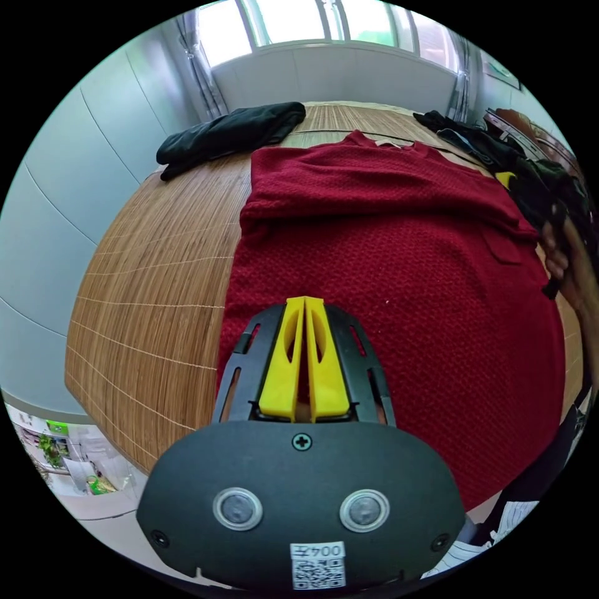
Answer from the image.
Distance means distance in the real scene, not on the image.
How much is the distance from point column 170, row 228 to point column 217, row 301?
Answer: 0.220 m
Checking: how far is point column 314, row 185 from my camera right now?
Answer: 0.191 m
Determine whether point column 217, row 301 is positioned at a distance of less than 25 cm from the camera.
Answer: yep
